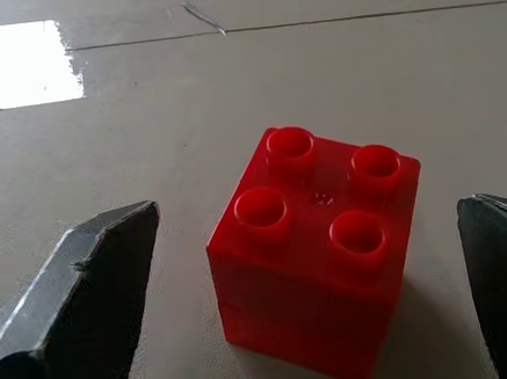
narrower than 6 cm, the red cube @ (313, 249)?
yes
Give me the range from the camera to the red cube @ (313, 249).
8.2 cm
